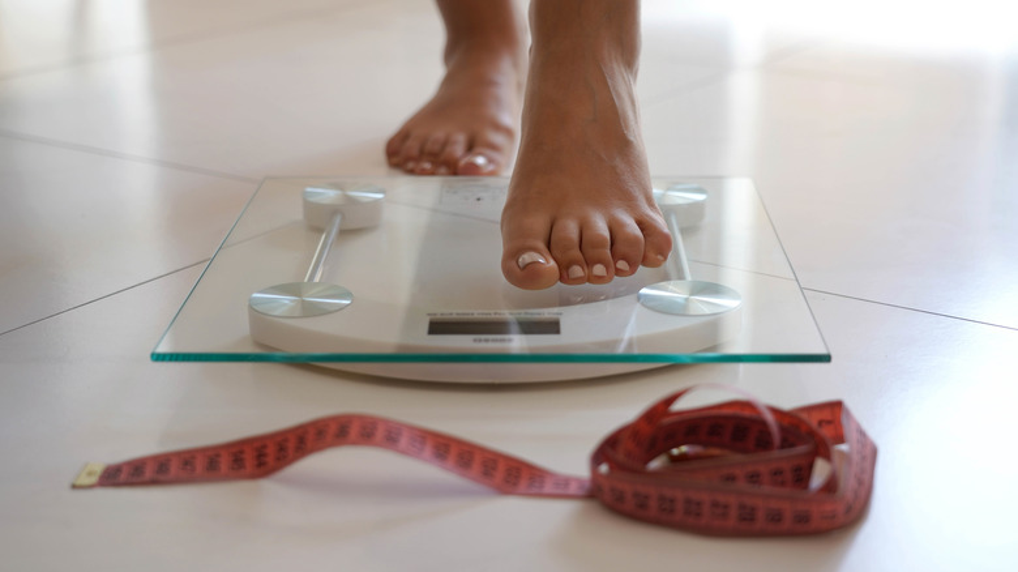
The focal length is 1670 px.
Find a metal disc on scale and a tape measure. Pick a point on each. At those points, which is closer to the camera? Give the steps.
Metal disc on scale: pixel (300, 299), depth ~ 78.8 cm
Tape measure: pixel (627, 468), depth ~ 67.2 cm
Depths: 67.2 < 78.8
Closer: tape measure
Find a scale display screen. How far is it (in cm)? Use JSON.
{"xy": [493, 327], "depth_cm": 76.5}
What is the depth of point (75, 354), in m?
0.80
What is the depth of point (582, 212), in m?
0.83
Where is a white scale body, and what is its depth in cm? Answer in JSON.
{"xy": [467, 295], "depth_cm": 80.4}
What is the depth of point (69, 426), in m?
0.73
